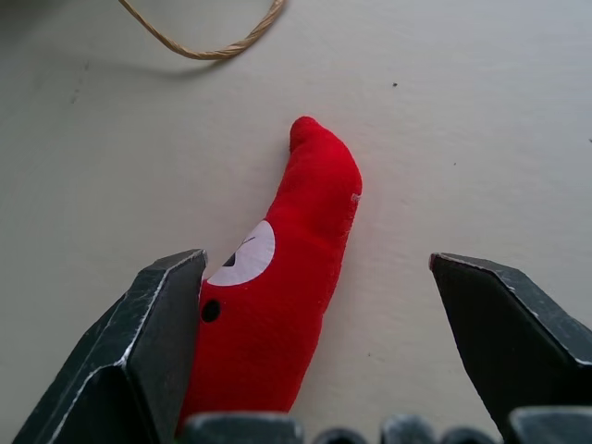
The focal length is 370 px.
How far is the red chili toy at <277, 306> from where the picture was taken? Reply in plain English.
Seen from the camera, the red chili toy at <277, 306> lies at a depth of 11.0 centimeters.
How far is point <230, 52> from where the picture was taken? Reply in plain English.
Seen from the camera, point <230, 52> lies at a depth of 16.7 centimeters.
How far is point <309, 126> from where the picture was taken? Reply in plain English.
Seen from the camera, point <309, 126> lies at a depth of 14.4 centimeters.
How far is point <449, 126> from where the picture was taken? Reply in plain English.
Seen from the camera, point <449, 126> lies at a depth of 15.1 centimeters.
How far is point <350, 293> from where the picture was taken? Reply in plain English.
Seen from the camera, point <350, 293> lies at a depth of 13.8 centimeters.
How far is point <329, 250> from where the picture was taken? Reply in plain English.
Seen from the camera, point <329, 250> lies at a depth of 12.2 centimeters.
